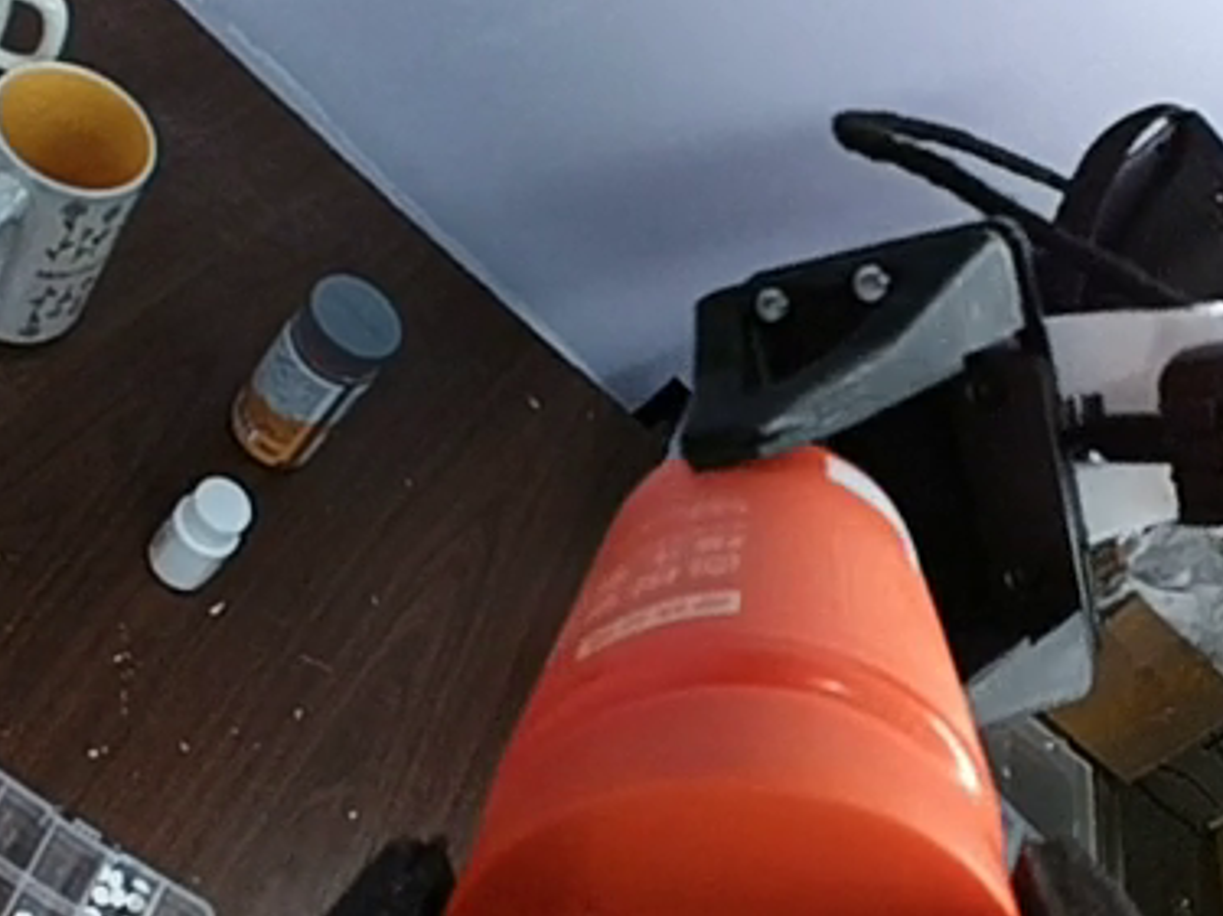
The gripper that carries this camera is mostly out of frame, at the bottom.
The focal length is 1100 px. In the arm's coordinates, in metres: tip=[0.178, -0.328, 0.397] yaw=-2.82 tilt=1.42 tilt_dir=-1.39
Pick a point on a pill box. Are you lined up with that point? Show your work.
Pill box: at (14, 891)
Spot straight below the gripper: (730, 905)
Offset right in the image ≈ -0.037 m
Offset up in the image ≈ 0.092 m
Image right, in the arm's axes = (cos(yaw), sin(yaw)) = (cos(-2.82), sin(-2.82)) = (-0.949, -0.316)
Image up, in the arm's axes = (-sin(yaw), cos(yaw)) = (0.316, -0.949)
Move = offset right × image right + offset up × image up = -0.037 × (-0.949, -0.316) + 0.092 × (0.316, -0.949) = (0.064, -0.076) m
New position = tip + move = (0.178, -0.328) + (0.064, -0.076) = (0.242, -0.404) m
Length of the move = √(0.064² + (-0.076)²) = 0.099 m
Lined up (within 0.02 m)? 0.099 ≥ 0.02, so no
